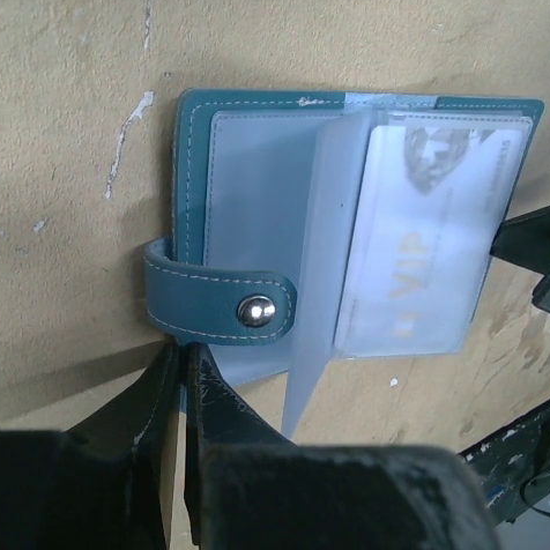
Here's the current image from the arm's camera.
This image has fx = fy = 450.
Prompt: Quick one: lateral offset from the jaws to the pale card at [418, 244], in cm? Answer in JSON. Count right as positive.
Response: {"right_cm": 8.7}

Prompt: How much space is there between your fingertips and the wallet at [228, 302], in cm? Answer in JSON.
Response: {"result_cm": 3.8}

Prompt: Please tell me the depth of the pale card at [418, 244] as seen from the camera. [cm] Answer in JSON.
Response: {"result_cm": 16.9}

